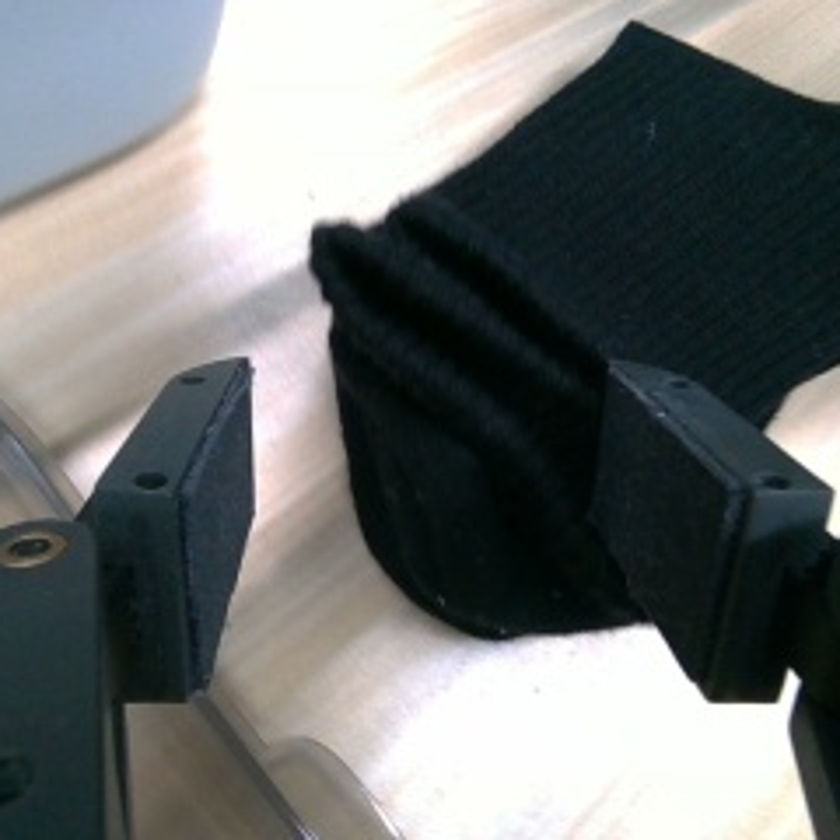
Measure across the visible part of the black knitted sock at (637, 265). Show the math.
True size ≈ 12.3 cm
Opposite edges: (366, 532), (808, 98)
Apparent size = sqrt((808 - 366)^2 + (532 - 98)^2) = 619 px
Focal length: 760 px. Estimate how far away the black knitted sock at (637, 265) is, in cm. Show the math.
Distance = focal length * true size / apparent size = 760 * 12.3 / 619 = 15.1 cm
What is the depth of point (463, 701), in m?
0.130
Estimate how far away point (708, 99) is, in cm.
15.6
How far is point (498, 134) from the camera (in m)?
0.175
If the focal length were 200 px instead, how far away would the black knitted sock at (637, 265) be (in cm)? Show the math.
Distance = focal length * true size / apparent size = 200 * 12.3 / 619 = 4.0 cm
